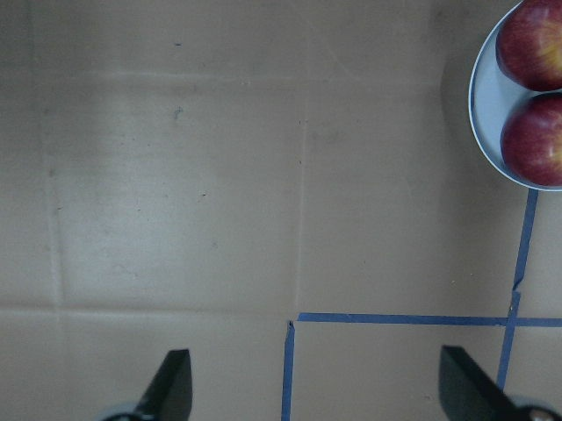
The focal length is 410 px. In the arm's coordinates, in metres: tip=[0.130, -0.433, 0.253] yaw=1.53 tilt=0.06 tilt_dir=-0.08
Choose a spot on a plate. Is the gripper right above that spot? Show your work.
Plate: pixel (486, 96)
Going straight down, the gripper lands at: (296, 229)
Gap right in the picture ≈ 0.179 m
Gap up in the picture ≈ 0.125 m
Picture right, in the arm's axes = (cos(yaw), sin(yaw)) = (cos(1.53), sin(1.53)) = (0.041, 0.999)
Picture up, in the arm's axes = (-sin(yaw), cos(yaw)) = (-0.999, 0.041)
Move = gap right · picture right + gap up · picture up = 0.179 · (0.041, 0.999) + 0.125 · (-0.999, 0.041) = (-0.118, 0.184) m
Goal = tip + move = (0.130, -0.433) + (-0.118, 0.184) = (0.012, -0.249) m
Length of the move = √((-0.118)² + 0.184²) = 0.219 m
Lined up (within 0.02 m)? 0.219 ≥ 0.02, so no
